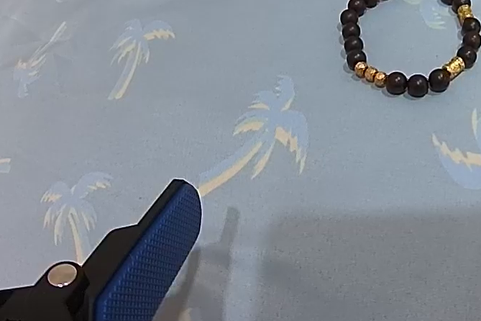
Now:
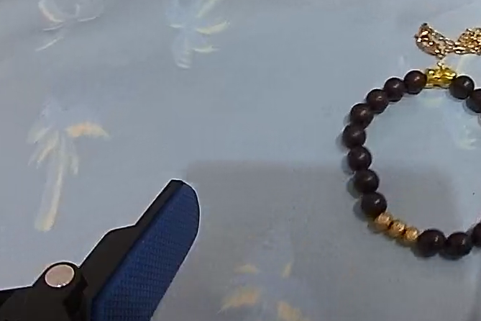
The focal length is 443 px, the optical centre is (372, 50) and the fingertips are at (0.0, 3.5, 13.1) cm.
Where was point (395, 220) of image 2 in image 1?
[369, 67]
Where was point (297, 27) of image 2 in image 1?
out of view
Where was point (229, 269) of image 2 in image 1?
[244, 107]
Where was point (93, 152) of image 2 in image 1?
[162, 49]
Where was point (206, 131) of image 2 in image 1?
[246, 28]
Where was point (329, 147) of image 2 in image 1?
[332, 29]
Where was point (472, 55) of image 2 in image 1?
out of view
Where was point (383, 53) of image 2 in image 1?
out of view
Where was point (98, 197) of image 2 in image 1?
[162, 80]
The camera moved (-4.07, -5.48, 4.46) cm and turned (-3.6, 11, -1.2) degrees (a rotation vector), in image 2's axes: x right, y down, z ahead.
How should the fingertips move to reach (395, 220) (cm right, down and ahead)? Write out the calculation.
Same point in image 1: (369, 67)
Lens distortion: small
Corrected for the turn = (369, 67) rotated by (3.6, -11, 1.2) degrees = (283, 38)
Shift in y = 38 − 220 = -182 px
Pixels from centre = 38 − 50 = -12 px
Depth = (focal length × move down − pixels from centre × move ahead) ÷ shift = (443 × (-5.48) − (-12) × 4.46) ÷ (-182) = (-2427.64 − (-53.52)) ÷ (-182) = -2374.12 ÷ (-182) = 13.0 cm
Right of the camera ≈ 0.7 cm
Down from the camera ≈ 5.3 cm
Offset = (right, down, depth) − fingertips = (0.7, 5.3, 13.0) − (0.0, 3.5, 13.1) = (0.7, 1.8, -0.1) cm
Between the fingers? maybe
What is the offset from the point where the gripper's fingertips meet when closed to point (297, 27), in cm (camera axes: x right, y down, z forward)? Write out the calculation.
Same point in image 1: out of view, so can't triangulate
Depth by eye ≈ 17.9 cm
Right of the camera = (x − centre x) × depth ÷ focal length = (297 − 372) × 17.9 ÷ 443 = -3.0 cm
Down from the camera = (y − centre y) × depth ÷ focal length = (27 − 50) × 17.9 ÷ 443 = -0.9 cm
Offset = (right, down, depth) − fingertips = (-3.0, -0.9, 17.9) − (0.0, 3.5, 13.1) = (-3.0, -4.4, 4.8) cm
Between the fingers? no
